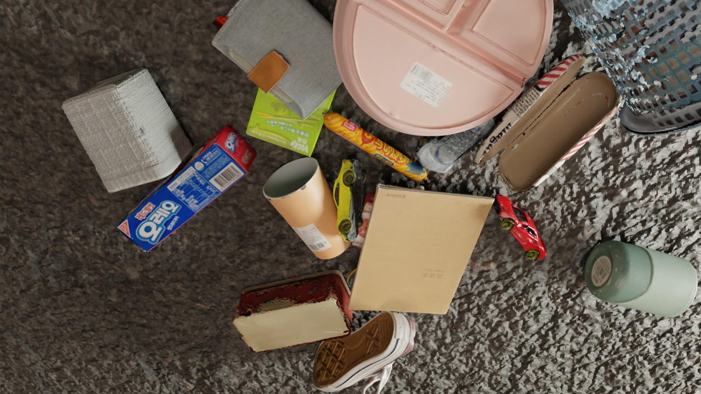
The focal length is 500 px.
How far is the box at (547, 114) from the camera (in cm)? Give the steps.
Edge pixels: (500, 177), (605, 74)
Real size ≈ 16.3 cm
Size in the image = √((605 − 500)² + (177 − 74)²) = 147 px
Depth = focal length × real size ÷ size in the image = 500 × 16.3 ÷ 147 = 55.4 cm
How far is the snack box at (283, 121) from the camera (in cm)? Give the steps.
Edge pixels: (254, 100), (323, 124)
Real size ≈ 8.4 cm
Size in the image = √((323 − 254)² + (124 − 100)²) = 73 px
Depth = focal length × real size ÷ size in the image = 500 × 8.4 ÷ 73 = 57.5 cm
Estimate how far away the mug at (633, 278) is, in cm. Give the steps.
Edge pixels: (585, 264), (696, 293)
Real size ≈ 15.3 cm
Size in the image = √((696 − 585)² + (293 − 264)²) = 115 px
Depth = focal length × real size ÷ size in the image = 500 × 15.3 ÷ 115 = 66.5 cm
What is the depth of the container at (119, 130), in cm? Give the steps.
Edge pixels: (101, 81), (156, 180)
Real size ≈ 13.5 cm
Size in the image = √((156 − 101)² + (180 − 81)²) = 113 px
Depth = focal length × real size ÷ size in the image = 500 × 13.5 ÷ 113 = 59.7 cm
